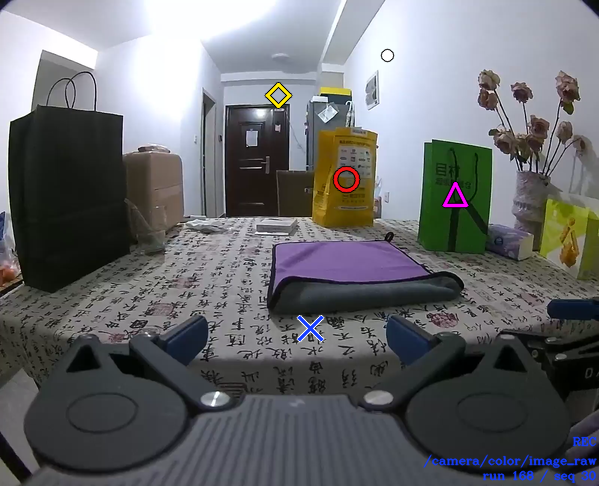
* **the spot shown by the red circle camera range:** 0.816 m.
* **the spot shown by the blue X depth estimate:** 0.320 m.
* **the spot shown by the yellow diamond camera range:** 4.629 m.
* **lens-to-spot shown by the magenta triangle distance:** 0.596 m.
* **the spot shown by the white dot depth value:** 1.905 m.
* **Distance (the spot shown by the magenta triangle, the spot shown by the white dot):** 2.066 m.
